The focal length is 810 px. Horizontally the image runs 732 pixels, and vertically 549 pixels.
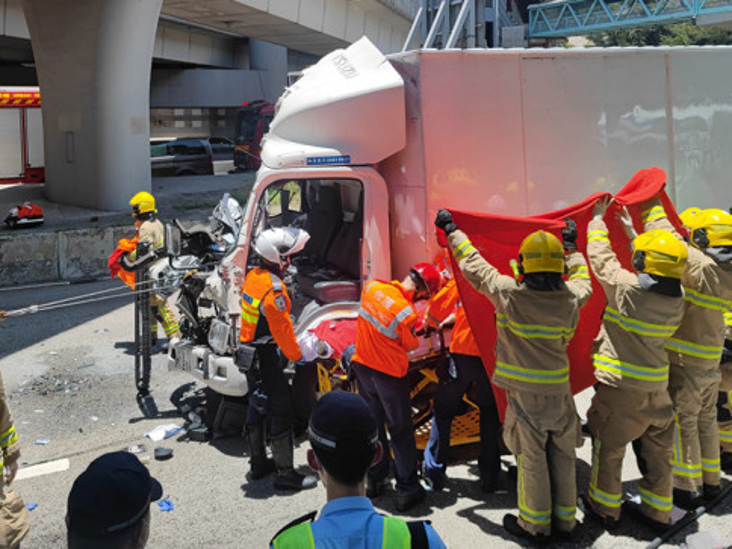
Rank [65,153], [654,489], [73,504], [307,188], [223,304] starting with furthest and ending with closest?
[65,153] → [307,188] → [223,304] → [654,489] → [73,504]

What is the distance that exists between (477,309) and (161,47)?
111 ft

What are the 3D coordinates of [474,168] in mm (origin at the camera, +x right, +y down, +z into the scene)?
(872, -857, 6619)

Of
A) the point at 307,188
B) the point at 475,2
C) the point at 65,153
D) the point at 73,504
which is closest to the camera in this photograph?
the point at 73,504

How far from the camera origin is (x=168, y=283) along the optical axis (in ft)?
26.2

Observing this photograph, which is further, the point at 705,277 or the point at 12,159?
the point at 12,159

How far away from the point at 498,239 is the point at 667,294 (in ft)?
4.17

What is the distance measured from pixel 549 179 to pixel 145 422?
4.21 meters

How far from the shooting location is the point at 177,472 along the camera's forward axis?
20.7ft

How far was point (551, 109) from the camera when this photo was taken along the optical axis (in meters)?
6.97

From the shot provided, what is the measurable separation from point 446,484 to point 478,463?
284mm

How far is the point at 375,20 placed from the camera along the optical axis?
31.8 m

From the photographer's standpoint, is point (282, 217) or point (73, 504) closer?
point (73, 504)

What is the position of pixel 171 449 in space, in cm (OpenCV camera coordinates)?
(-164, 148, 674)

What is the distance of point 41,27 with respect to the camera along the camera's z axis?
1835 centimetres

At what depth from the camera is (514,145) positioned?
6797 millimetres

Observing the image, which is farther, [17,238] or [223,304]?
[17,238]

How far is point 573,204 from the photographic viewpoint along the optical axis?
6.74 m

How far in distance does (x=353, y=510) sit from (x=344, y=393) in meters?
0.45

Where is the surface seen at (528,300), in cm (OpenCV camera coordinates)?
(96, 15, 488)

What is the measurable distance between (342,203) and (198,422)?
244 cm

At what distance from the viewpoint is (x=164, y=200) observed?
20.2 metres

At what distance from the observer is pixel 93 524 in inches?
91.6
